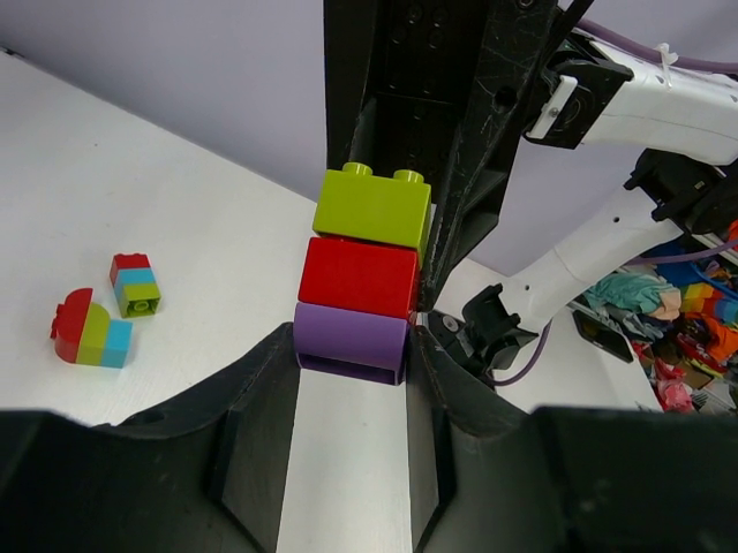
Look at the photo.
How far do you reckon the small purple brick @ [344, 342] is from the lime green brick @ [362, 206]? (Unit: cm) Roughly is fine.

Estimated: 4 centimetres.

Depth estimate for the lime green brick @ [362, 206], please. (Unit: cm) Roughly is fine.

13 centimetres from the camera.

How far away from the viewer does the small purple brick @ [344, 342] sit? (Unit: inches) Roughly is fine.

Roughly 5 inches.

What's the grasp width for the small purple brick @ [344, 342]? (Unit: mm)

The small purple brick @ [344, 342]: about 31 millimetres.

